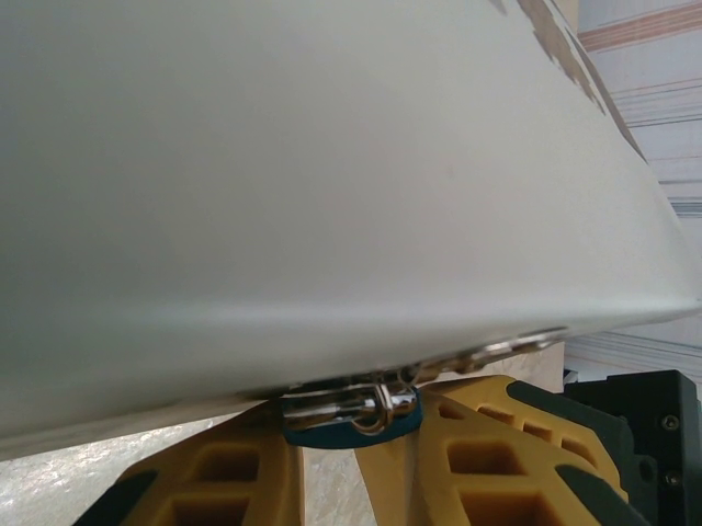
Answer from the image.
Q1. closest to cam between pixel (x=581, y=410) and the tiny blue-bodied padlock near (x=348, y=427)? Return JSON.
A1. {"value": "tiny blue-bodied padlock near (x=348, y=427)"}

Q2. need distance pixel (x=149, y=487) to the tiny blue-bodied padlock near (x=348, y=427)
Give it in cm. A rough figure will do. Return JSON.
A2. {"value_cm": 3}

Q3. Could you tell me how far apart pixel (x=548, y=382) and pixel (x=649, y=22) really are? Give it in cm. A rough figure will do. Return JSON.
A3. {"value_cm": 47}

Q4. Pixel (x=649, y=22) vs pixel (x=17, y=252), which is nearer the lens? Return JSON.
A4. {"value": "pixel (x=17, y=252)"}

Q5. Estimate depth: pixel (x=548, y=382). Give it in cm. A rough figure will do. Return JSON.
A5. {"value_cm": 56}

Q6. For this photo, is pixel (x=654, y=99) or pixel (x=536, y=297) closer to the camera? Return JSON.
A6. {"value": "pixel (x=536, y=297)"}

